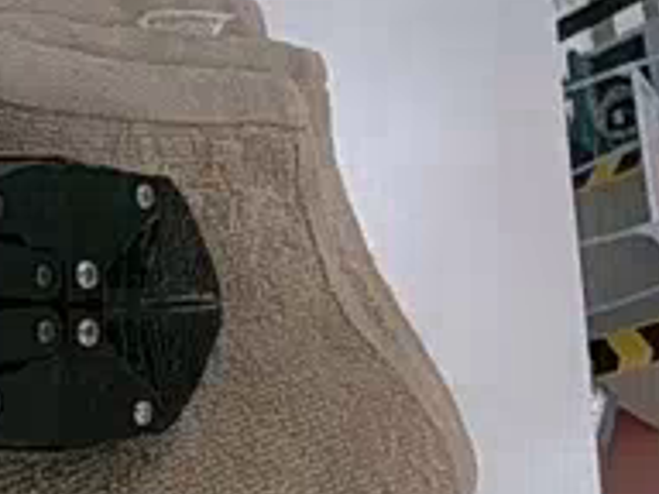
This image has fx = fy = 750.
pixel <348, 156> depth (from camera) ... 11.9 in
depth to pixel <616, 454> ... 91.7 in
pixel <485, 114> camera depth ... 16.1 in
